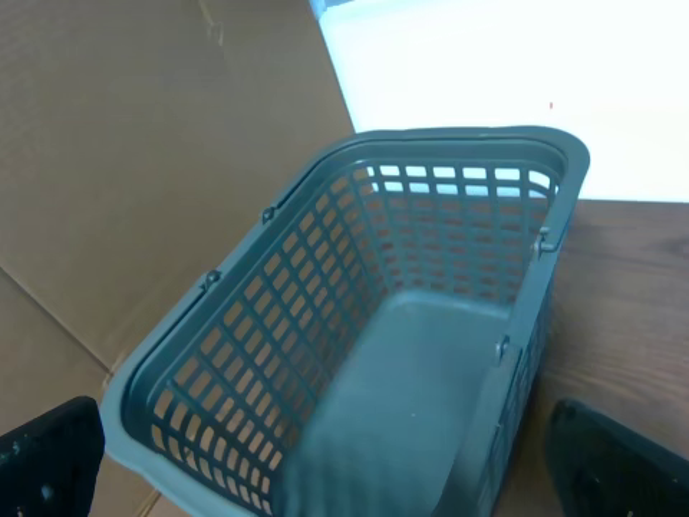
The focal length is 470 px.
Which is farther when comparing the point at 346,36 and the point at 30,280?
the point at 346,36

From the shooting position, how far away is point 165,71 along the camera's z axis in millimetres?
536

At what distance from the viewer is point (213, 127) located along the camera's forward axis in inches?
23.73

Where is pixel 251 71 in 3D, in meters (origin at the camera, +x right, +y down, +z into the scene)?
(-0.131, -0.263, 0.647)

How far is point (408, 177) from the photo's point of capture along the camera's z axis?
0.565 m

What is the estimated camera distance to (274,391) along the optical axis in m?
0.527

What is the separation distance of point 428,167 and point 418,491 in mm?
357

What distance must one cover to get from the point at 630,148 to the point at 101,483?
841 mm

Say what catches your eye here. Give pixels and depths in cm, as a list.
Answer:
- basket [401, 345]: 65.0 cm
- bright white wall [574, 72]: 66.0 cm

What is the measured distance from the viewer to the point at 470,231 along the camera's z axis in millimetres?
580

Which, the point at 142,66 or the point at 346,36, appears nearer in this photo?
the point at 142,66

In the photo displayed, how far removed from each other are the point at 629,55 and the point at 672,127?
0.117m

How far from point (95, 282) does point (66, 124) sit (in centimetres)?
16.7

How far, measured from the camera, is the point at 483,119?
76.6 centimetres

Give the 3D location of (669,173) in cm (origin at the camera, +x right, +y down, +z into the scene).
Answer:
(46.6, -12.3, 69.1)

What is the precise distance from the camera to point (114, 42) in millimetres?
481

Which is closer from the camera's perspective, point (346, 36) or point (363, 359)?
point (363, 359)

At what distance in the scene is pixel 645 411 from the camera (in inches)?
20.04
